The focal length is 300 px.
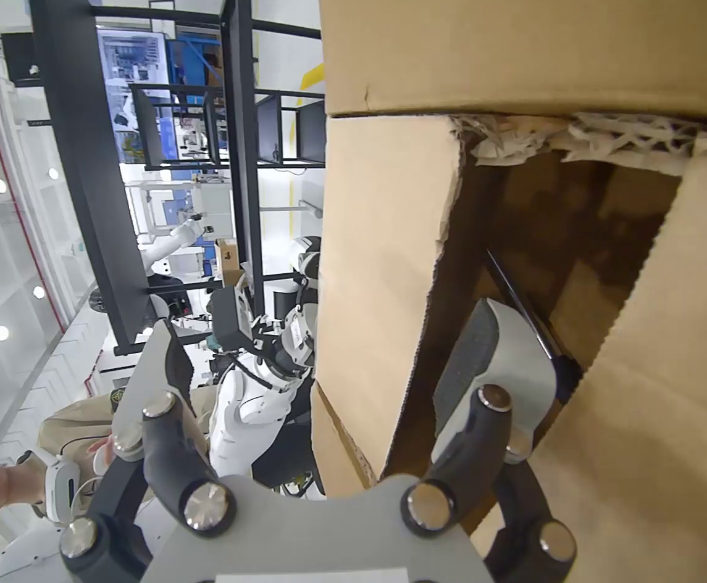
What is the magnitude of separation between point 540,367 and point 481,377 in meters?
0.016

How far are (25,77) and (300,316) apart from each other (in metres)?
4.046

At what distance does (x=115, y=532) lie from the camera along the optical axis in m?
0.061

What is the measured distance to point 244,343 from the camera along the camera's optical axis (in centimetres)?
31.8

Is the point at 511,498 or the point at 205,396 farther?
the point at 205,396

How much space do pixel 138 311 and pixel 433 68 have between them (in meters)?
0.902

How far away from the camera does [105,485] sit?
69mm

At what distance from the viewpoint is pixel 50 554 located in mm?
338

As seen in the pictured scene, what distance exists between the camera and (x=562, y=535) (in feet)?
0.216

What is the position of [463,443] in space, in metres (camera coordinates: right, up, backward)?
(0.025, -0.036, -0.070)

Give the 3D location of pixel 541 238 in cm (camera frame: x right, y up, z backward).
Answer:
(13.6, 3.8, -22.2)

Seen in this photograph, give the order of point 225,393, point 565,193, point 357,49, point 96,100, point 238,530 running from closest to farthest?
point 238,530 < point 357,49 < point 565,193 < point 225,393 < point 96,100

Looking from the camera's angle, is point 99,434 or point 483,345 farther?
point 99,434

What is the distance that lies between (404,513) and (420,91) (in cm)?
12.5

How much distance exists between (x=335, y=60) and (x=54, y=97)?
0.618m

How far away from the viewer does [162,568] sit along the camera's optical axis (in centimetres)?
4.8

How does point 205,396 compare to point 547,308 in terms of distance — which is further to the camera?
point 205,396

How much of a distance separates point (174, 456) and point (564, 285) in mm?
246

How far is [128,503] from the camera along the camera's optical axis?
6.8 cm

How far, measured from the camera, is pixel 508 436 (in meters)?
0.072

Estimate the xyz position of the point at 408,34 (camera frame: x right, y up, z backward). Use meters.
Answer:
(0.020, 0.093, -0.103)

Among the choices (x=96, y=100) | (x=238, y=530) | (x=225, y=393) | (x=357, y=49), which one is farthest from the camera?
(x=96, y=100)

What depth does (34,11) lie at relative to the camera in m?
0.373
